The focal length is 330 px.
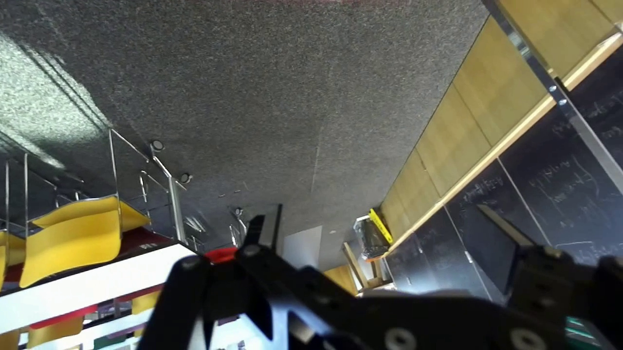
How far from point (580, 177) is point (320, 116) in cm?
155.4

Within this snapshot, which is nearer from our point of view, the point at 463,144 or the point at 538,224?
the point at 538,224

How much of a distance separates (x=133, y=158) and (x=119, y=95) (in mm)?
596

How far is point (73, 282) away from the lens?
176.1 centimetres

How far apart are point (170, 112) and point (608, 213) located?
234.6cm

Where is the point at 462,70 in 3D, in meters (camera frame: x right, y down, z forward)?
(1.116, -0.747, 2.383)

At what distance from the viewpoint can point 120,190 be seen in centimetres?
247.5

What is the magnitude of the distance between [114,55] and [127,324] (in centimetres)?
309.8

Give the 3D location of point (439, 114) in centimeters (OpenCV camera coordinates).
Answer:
(113.3, -51.4, 284.4)

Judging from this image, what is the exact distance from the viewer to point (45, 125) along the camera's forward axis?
174.0 centimetres

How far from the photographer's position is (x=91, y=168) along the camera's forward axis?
216.1 centimetres

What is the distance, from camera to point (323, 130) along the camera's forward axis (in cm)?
262.2

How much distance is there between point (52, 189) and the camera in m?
2.217

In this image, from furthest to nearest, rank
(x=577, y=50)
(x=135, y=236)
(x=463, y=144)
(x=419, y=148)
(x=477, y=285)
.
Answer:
(x=419, y=148)
(x=477, y=285)
(x=463, y=144)
(x=135, y=236)
(x=577, y=50)

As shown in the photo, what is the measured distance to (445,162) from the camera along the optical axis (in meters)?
2.968

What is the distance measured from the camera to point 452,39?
2105mm

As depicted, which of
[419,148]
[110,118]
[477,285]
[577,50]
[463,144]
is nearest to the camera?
[577,50]

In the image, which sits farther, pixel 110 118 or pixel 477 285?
pixel 477 285

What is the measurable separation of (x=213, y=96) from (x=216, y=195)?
52.75 inches

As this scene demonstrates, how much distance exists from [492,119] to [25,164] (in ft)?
9.494

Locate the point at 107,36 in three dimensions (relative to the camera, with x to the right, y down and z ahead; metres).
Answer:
(-0.841, -0.585, 1.411)

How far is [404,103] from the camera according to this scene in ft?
8.651

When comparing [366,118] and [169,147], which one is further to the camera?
[366,118]
